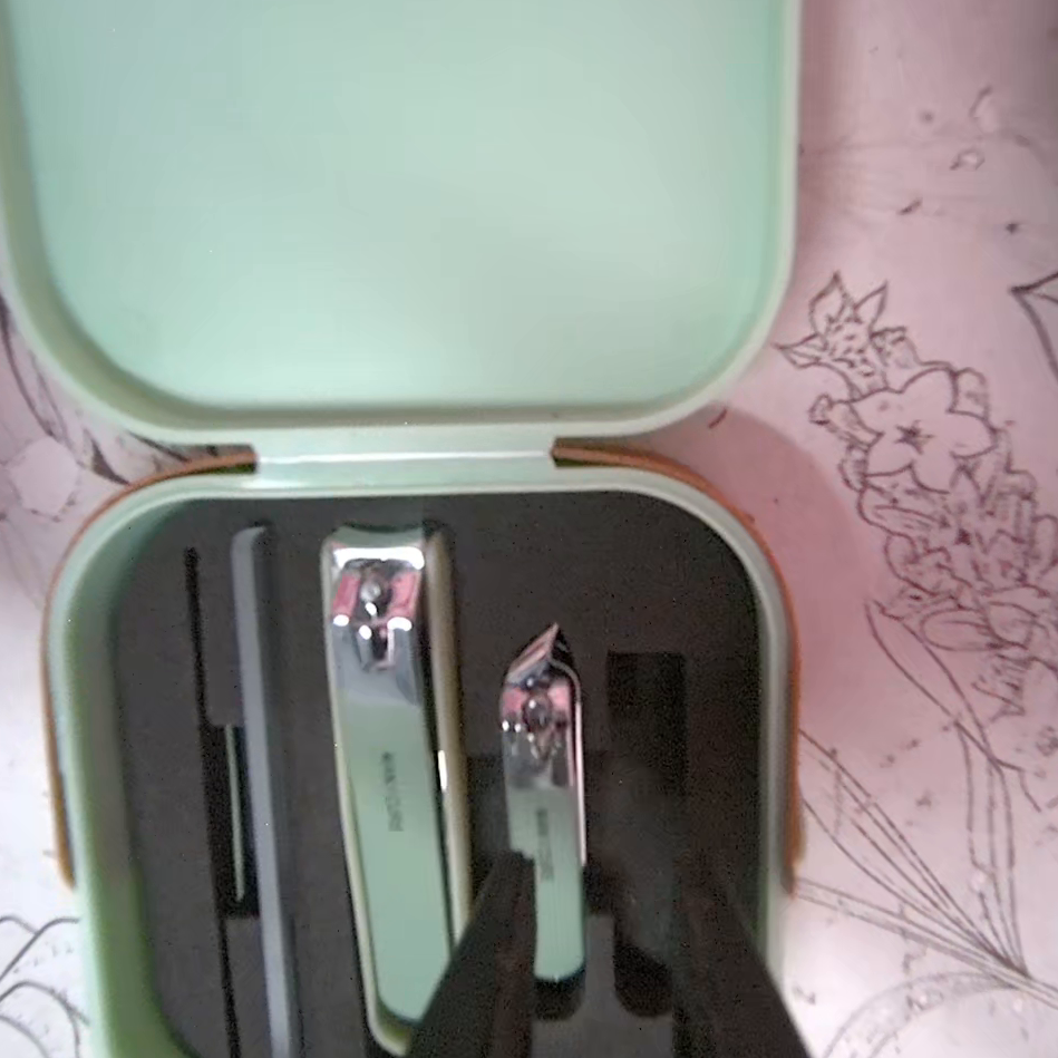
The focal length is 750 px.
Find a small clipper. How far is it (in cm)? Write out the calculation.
Pixel: (541, 693)
Edges: (537, 636), (549, 980)
Apparent size = sqrt((549 - 537)**2 + (980 - 636)**2) = 344 px
True size ~ 5.5 cm
Distance from the camera = focal length * true size / apparent size = 750 * 5.5 / 344 = 12.0 cm
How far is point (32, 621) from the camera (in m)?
0.13
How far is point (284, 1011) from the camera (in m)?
0.12
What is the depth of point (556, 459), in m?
0.11
